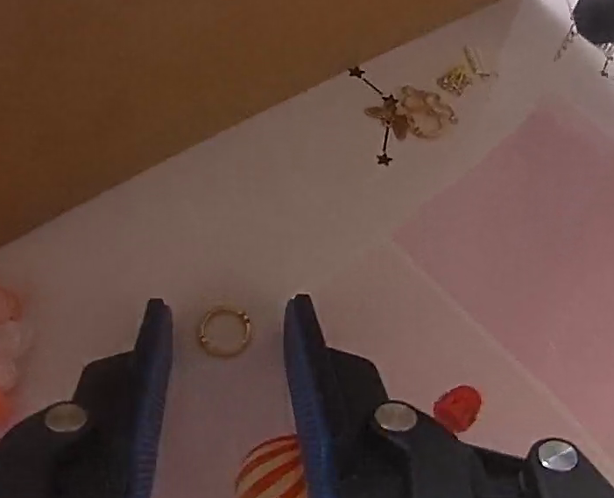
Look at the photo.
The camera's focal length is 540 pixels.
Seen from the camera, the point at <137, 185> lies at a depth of 148 mm.
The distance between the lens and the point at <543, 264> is 148 mm.
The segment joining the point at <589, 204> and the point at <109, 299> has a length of 149 mm.
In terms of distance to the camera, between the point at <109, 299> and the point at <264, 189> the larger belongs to the point at <264, 189>.
